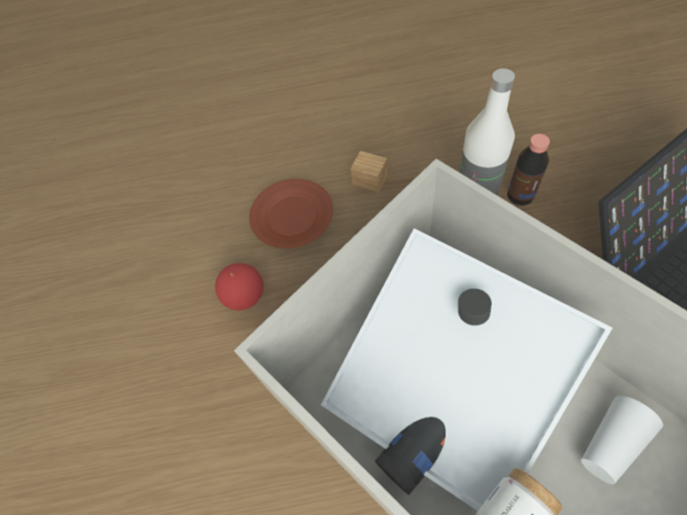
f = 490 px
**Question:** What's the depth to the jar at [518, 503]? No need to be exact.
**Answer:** Roughly 57 cm from the viewpoint.

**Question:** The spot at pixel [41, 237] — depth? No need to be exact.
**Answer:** 101 cm, roughly.

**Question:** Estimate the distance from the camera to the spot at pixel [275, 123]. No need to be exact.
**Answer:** That's 111 cm.

